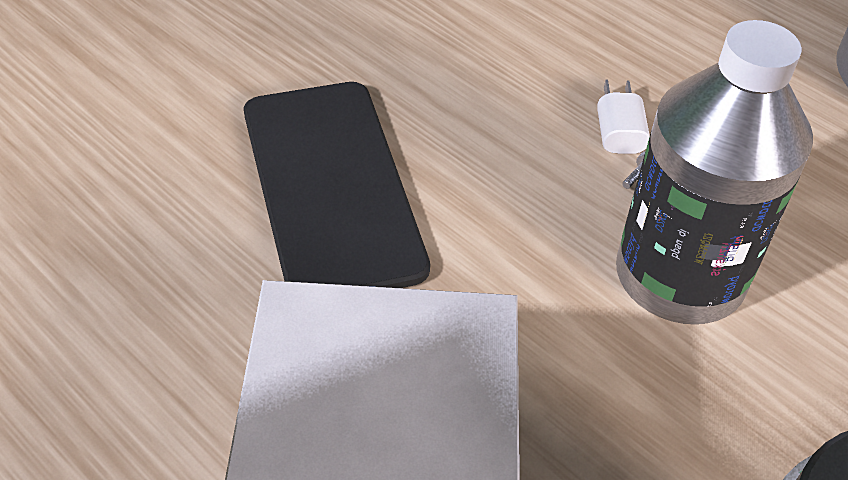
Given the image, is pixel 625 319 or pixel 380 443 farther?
pixel 625 319

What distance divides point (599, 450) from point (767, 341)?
4.26 inches

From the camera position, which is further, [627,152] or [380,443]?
[627,152]

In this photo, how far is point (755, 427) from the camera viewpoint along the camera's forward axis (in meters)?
0.474

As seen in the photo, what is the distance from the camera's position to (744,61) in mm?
411

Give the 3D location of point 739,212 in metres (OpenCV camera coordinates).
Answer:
(0.136, -0.012, 0.446)

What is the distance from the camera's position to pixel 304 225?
532 millimetres

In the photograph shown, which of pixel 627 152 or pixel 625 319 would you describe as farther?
pixel 627 152

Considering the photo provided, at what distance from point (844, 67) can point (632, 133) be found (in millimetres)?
155

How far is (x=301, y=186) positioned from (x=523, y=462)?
0.628 feet

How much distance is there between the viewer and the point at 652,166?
46.2 centimetres

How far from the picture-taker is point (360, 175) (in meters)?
0.557

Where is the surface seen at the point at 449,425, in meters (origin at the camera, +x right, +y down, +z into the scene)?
(0.009, 0.067, 0.371)

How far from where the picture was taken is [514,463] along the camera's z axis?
1.188 feet

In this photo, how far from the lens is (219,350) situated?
491mm

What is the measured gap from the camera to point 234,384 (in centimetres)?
47.9

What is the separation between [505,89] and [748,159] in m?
0.215
